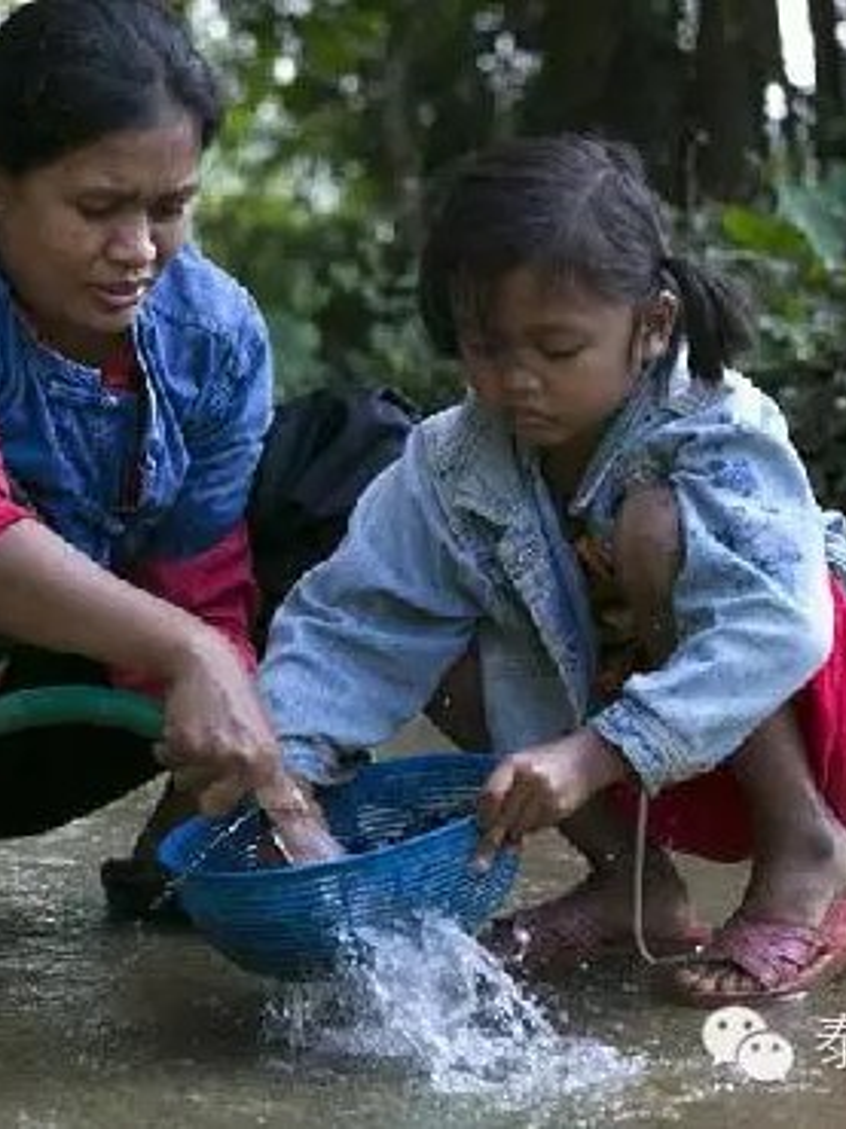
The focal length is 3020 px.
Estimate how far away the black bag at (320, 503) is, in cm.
295.5
